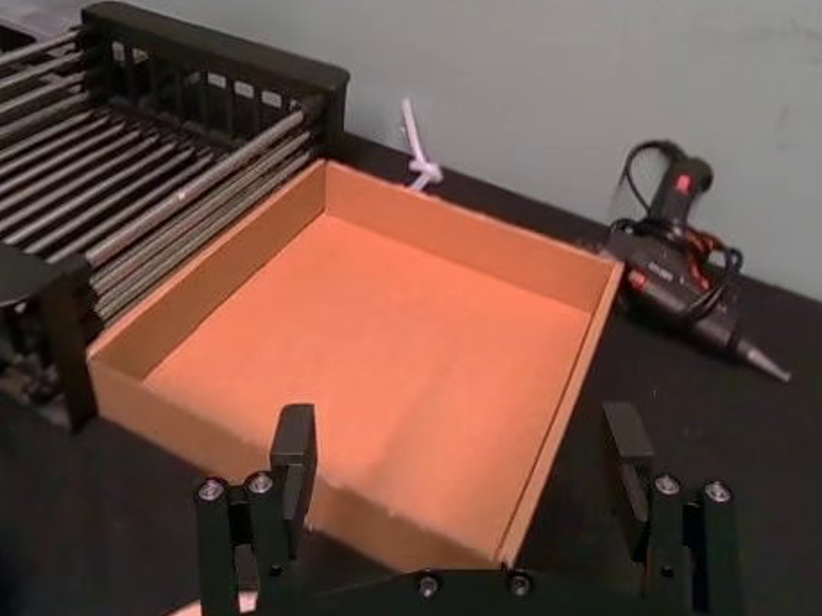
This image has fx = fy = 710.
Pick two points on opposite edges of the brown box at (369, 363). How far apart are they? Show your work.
Real size ≈ 19.9 cm
Edge pixels: (162, 286), (561, 436)
Size in the image = √((561 − 162)² + (436 − 286)²) = 426 px
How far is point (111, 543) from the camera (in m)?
0.275
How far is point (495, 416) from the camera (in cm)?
34.8
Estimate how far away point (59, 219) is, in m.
0.421
